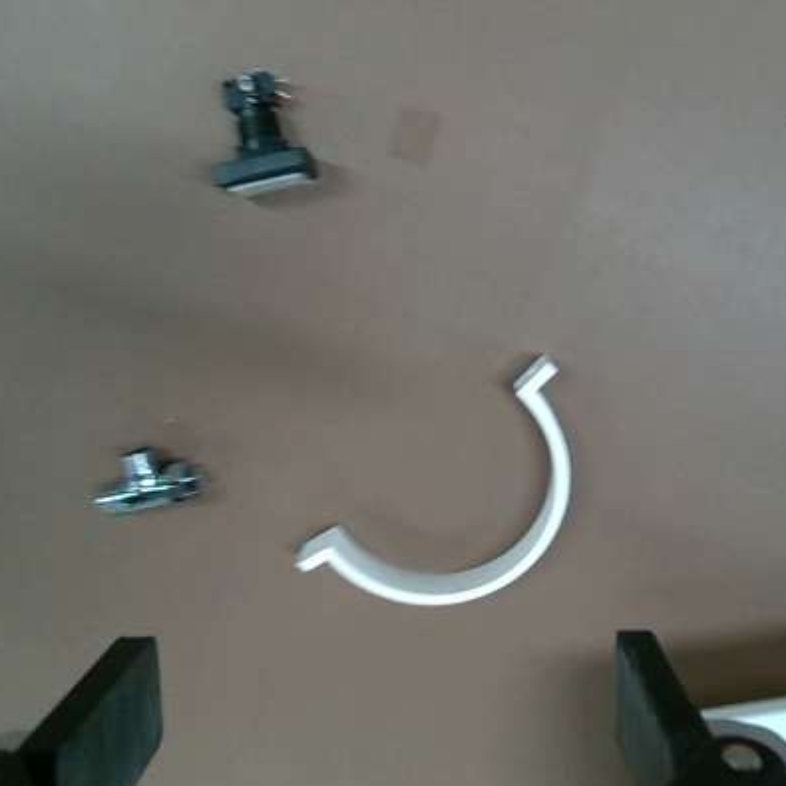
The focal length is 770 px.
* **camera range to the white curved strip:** 0.477 meters
